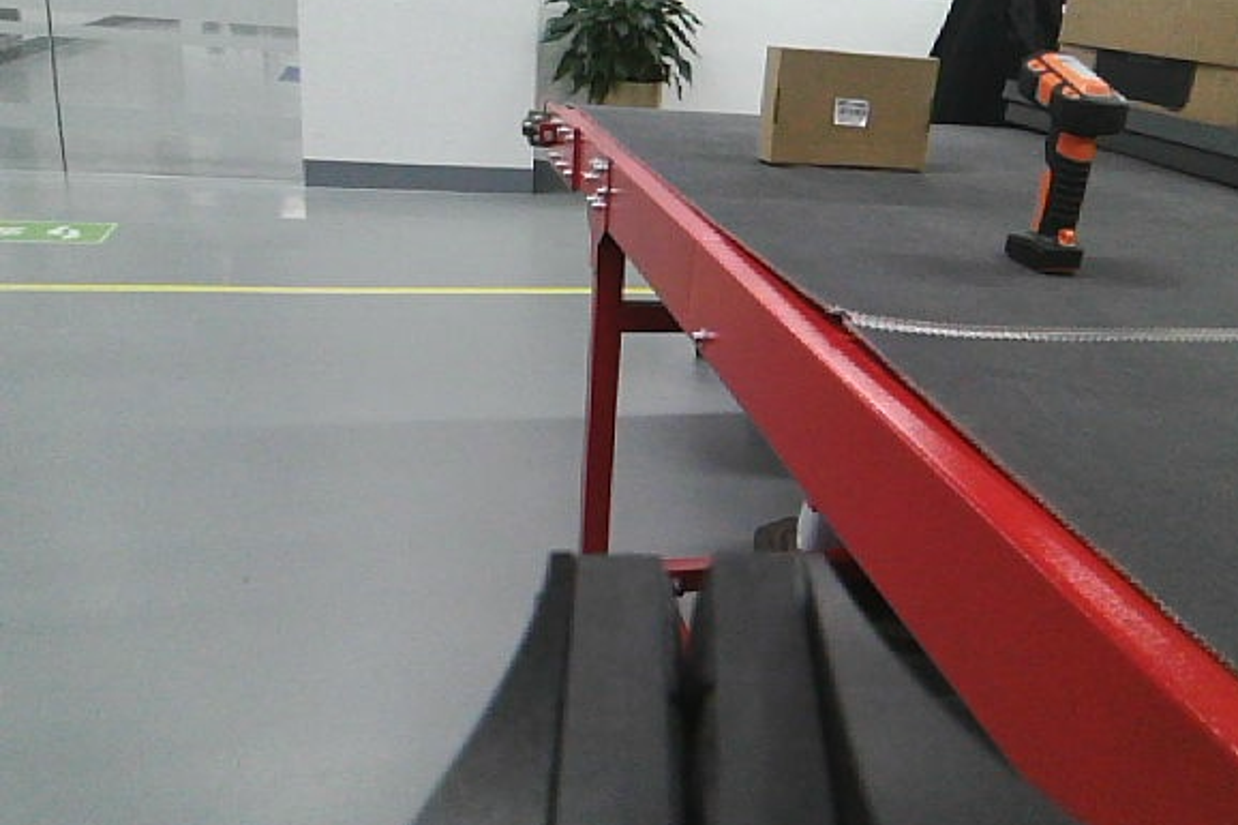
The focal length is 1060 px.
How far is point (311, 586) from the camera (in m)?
1.714
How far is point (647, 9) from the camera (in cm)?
441.2
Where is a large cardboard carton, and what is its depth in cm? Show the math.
Location: (836, 108)
Endpoints: (762, 103), (931, 116)
Size in the image = √((931 - 762)² + (116 - 103)²) = 169 px
Actual size ≈ 18.0 cm
Depth = focal length × actual size / size in the image = 1060 × 18.0 / 169 = 112.9 cm
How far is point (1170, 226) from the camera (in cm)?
101.3
